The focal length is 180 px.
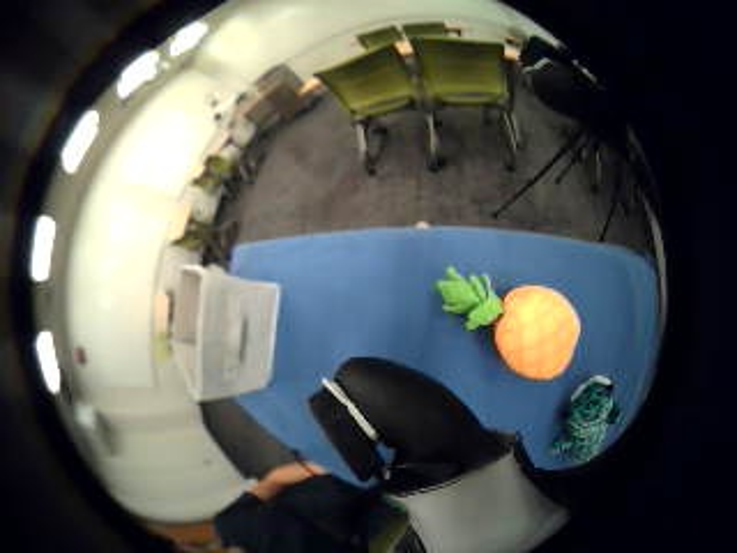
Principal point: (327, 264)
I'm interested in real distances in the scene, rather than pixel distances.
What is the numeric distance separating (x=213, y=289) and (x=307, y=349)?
0.614ft

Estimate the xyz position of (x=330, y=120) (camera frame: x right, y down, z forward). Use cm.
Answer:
(3.3, -172.6, 176.7)

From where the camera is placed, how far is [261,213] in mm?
1906

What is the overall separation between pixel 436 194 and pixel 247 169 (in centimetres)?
264.1

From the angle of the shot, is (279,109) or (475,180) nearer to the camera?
(475,180)

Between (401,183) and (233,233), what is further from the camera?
(233,233)

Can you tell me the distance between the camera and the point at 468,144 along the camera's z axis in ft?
2.861

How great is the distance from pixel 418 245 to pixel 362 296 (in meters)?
0.111

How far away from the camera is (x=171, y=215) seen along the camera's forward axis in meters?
1.952

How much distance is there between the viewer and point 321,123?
185.7 centimetres

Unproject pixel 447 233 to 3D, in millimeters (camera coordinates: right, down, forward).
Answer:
(170, -44, 221)

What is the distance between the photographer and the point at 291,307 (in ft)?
1.099

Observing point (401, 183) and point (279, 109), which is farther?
point (279, 109)

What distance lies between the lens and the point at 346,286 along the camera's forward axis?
0.284 metres

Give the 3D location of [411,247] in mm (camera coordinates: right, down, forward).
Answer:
(122, -25, 246)

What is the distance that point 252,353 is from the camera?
12.05 inches

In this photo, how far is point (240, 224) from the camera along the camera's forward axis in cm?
210.4

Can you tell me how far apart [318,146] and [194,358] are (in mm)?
2054

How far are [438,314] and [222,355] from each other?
34.2 centimetres

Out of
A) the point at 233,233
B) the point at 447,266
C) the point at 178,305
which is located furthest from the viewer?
the point at 233,233

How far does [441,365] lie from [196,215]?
3130 mm

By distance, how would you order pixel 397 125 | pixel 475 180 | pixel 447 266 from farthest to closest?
pixel 397 125
pixel 475 180
pixel 447 266

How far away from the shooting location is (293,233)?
4.994 feet
